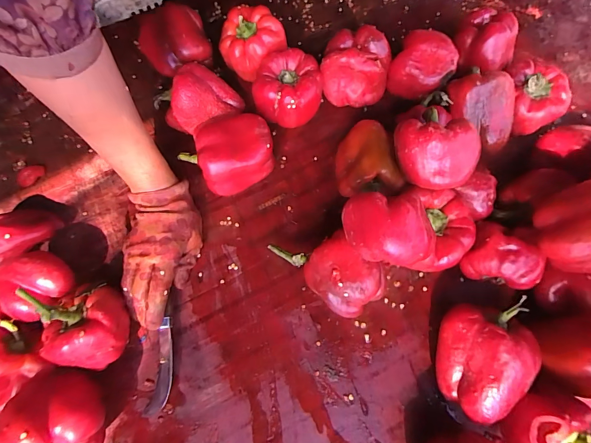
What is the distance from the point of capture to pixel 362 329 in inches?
15.21

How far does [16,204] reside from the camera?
16.84 inches

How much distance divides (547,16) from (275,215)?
516 mm

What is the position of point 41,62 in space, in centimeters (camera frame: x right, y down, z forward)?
(-19.5, -12.3, 24.9)

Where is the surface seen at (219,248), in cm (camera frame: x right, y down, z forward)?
(-9.4, 3.2, 41.2)

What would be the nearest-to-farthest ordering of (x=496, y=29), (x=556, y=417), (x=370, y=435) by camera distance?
(x=556, y=417)
(x=370, y=435)
(x=496, y=29)

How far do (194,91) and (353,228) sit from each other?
0.827ft

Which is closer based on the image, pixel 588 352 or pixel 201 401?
pixel 588 352

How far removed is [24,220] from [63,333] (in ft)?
0.52

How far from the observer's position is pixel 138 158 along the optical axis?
1.129 ft

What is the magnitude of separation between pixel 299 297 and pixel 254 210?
4.77 inches

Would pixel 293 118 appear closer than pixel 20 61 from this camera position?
No

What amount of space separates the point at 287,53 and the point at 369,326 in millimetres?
343

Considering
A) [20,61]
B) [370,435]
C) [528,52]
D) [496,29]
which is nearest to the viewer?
[20,61]

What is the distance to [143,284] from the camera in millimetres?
355

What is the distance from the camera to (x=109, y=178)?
0.44 meters

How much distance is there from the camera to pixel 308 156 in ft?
1.47

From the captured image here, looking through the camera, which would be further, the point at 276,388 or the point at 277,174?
the point at 277,174

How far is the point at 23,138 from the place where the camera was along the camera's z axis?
45.3cm

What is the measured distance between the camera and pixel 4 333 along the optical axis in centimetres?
33.0

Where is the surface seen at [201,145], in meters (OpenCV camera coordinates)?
(-0.104, -0.084, 0.366)

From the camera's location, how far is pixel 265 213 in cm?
42.5

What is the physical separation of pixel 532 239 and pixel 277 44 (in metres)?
0.37
